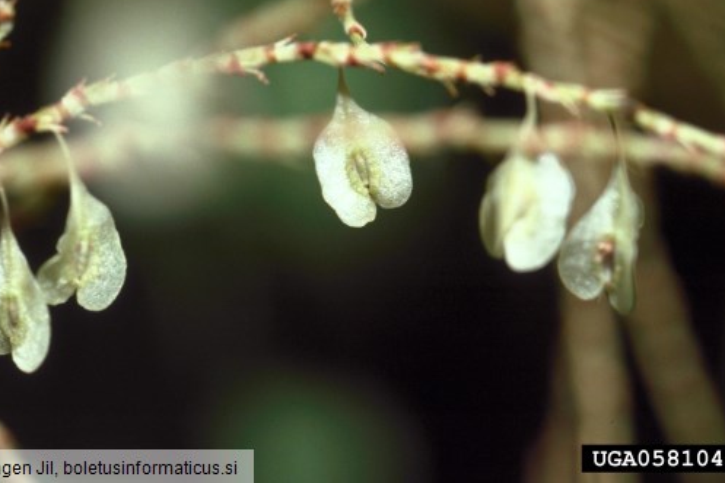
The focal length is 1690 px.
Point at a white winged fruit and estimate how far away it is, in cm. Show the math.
Location: (10, 307)
Endpoints: (2, 191), (22, 371)
Size in the image = sqrt((22 - 2)^2 + (371 - 191)^2) = 181 px
Physical size ≈ 1.0 cm
Distance from the camera = focal length * physical size / size in the image = 1690 * 1.0 / 181 = 9.3 cm
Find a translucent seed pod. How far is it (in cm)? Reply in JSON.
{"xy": [525, 203], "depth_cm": 9.4}
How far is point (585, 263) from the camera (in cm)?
9.7
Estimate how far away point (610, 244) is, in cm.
9.7
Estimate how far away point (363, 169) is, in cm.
9.5
